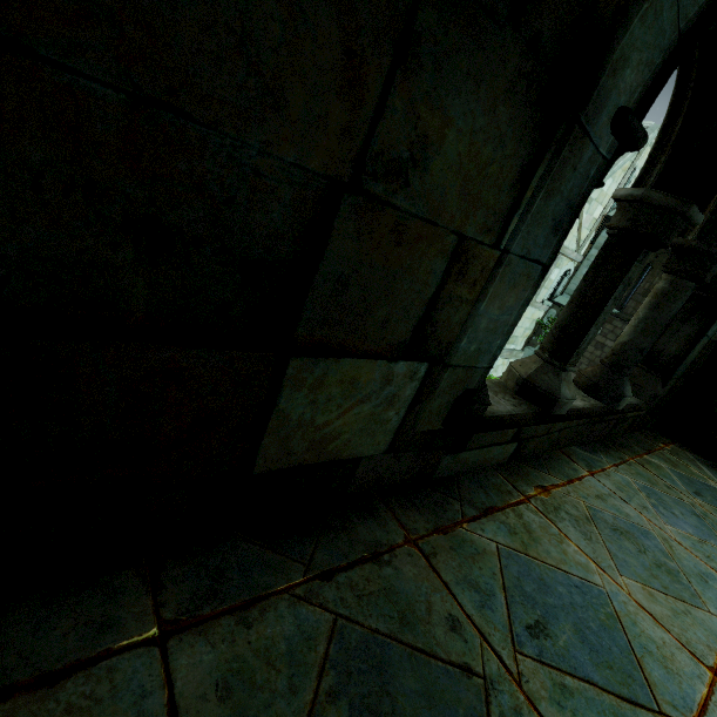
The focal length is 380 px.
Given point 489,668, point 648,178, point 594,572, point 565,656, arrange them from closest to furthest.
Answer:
point 489,668
point 565,656
point 594,572
point 648,178

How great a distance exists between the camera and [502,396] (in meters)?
2.10

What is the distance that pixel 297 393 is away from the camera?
1.05m

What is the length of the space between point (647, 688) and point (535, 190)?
1.66 m

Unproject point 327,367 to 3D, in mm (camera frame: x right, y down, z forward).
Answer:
(-86, 27, 1063)

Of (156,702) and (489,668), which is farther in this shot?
(489,668)

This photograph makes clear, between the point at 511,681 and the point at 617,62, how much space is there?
5.83 feet

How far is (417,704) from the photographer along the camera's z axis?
946 millimetres

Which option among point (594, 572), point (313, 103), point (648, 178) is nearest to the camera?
point (313, 103)

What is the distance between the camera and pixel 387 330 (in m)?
1.11

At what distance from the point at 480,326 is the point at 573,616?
1.14m

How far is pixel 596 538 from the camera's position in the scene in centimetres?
188

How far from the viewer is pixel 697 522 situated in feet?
8.01

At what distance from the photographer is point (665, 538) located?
2.12 meters

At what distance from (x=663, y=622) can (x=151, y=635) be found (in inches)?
75.3

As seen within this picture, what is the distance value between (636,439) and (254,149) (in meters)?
4.19

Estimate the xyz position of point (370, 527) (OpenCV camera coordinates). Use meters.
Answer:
(0.04, 0.64, 1.41)

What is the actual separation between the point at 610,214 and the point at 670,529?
20413 mm

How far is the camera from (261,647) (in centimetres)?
94

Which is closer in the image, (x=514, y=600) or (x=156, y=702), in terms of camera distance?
(x=156, y=702)

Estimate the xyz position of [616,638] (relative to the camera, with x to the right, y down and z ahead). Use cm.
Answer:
(95, 104, 136)

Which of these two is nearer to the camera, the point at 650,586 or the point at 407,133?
the point at 407,133

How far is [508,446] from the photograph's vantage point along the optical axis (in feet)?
6.96
